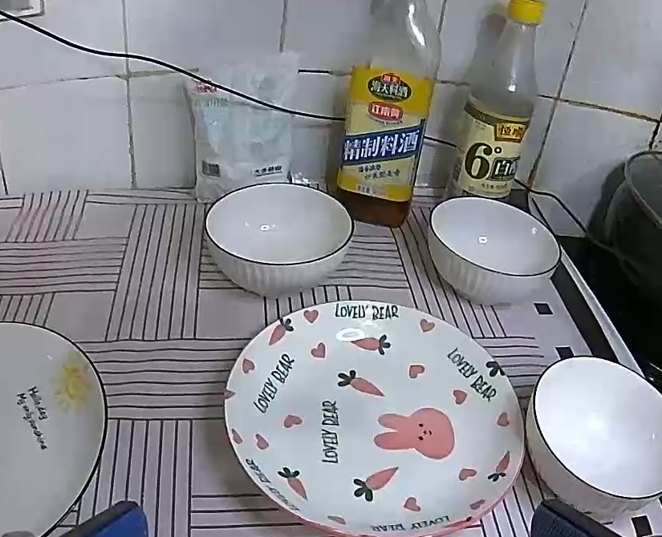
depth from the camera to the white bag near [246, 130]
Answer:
557 mm.
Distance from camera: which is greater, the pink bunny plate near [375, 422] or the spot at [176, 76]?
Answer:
The spot at [176, 76].
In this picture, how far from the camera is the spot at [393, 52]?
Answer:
509 mm.
